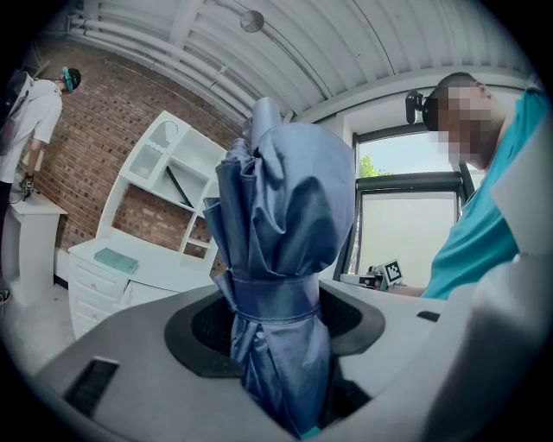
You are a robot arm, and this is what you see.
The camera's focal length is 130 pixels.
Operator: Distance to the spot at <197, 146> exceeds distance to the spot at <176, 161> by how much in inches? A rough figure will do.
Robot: 9
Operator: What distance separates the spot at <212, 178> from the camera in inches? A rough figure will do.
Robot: 42
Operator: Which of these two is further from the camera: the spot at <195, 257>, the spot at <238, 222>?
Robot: spot at <195, 257>
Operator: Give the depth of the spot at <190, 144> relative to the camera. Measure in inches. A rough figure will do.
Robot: 43
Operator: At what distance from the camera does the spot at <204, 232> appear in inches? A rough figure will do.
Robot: 52
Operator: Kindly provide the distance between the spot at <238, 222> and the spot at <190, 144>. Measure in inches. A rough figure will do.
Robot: 61
